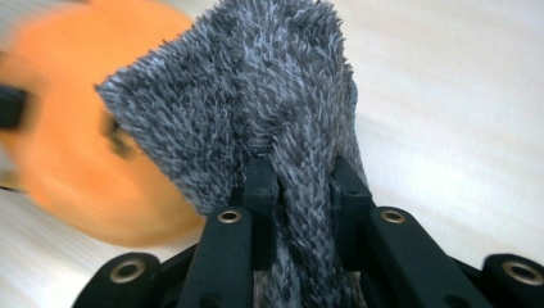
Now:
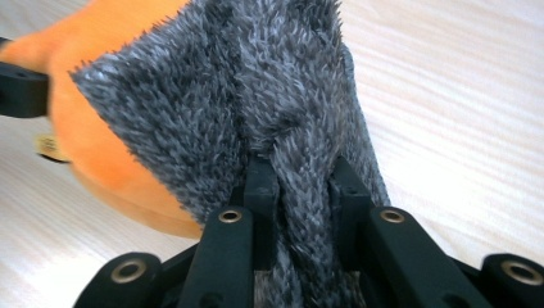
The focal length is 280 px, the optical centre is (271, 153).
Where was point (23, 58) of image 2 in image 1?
out of view
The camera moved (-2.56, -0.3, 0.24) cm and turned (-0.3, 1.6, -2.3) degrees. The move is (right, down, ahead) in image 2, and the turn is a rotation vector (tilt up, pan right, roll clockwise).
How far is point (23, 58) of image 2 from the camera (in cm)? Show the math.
Match in image 1: out of view, so can't triangulate
Estimated depth: about 12.2 cm
